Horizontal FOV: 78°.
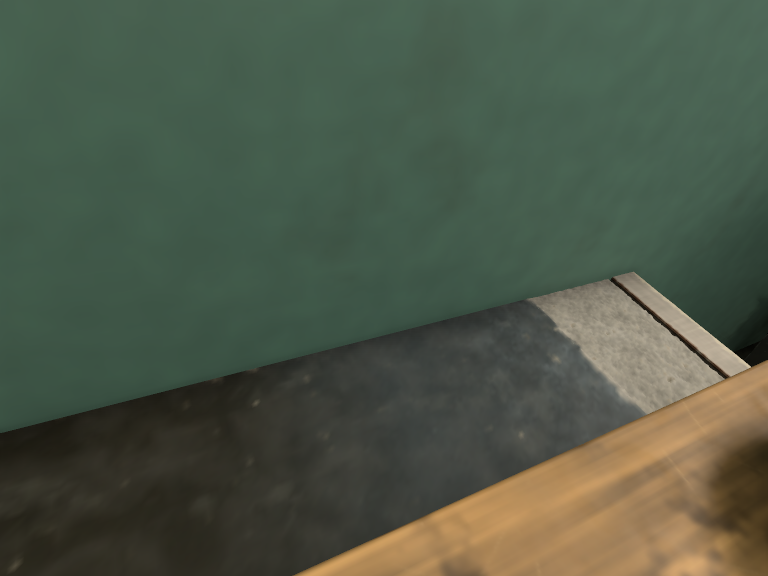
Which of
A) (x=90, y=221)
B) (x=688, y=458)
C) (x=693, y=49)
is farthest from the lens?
(x=693, y=49)

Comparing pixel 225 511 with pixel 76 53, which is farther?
pixel 225 511

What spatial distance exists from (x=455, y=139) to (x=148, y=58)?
0.227m

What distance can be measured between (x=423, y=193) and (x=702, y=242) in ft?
1.798

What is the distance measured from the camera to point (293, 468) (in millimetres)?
376

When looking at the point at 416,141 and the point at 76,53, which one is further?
the point at 416,141

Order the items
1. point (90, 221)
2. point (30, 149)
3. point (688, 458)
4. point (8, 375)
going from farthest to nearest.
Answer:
point (8, 375), point (90, 221), point (30, 149), point (688, 458)

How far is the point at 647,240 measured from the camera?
63.8cm

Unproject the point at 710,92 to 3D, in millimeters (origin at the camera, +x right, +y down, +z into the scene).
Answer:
(345, -207, 499)

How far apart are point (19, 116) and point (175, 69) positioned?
8.3cm

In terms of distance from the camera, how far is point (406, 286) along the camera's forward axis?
474mm

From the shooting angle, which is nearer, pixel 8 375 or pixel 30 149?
pixel 30 149

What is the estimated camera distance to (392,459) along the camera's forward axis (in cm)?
39.4

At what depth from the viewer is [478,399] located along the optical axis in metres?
0.456

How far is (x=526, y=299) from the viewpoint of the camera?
1.938ft

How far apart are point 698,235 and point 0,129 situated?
2.638ft

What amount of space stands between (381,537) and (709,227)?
0.726 meters

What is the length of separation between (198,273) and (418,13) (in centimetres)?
24.0

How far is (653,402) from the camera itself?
1.597 ft

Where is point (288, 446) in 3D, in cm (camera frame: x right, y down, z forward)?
(-7.9, 13.1, 39.1)

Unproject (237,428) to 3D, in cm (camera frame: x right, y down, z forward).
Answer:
(-12.3, 11.8, 39.7)

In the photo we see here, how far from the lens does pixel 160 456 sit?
14.53 inches

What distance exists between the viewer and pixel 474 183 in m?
0.427
